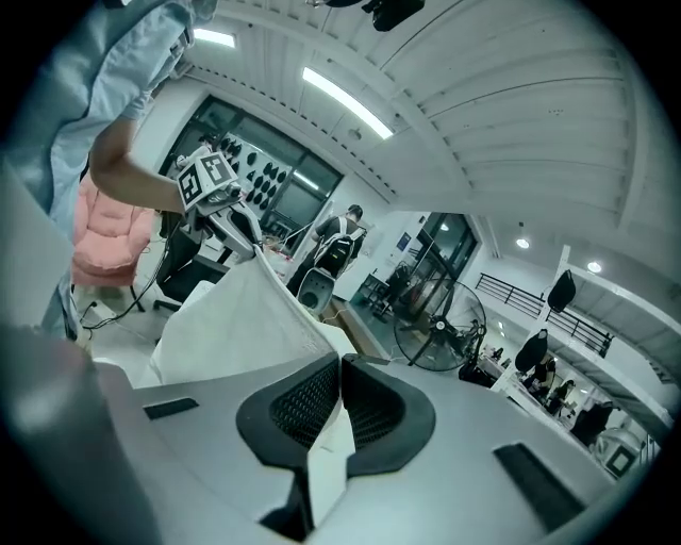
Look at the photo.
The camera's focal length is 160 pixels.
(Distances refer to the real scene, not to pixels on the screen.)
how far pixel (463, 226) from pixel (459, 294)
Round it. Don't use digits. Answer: five hundred sixty-five centimetres
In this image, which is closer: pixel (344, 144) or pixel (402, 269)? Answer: pixel (344, 144)
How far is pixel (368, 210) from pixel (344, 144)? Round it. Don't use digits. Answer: one hundred forty-four centimetres
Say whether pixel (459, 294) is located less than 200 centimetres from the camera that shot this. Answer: yes
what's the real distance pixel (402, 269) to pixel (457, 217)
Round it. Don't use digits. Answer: three hundred sixteen centimetres
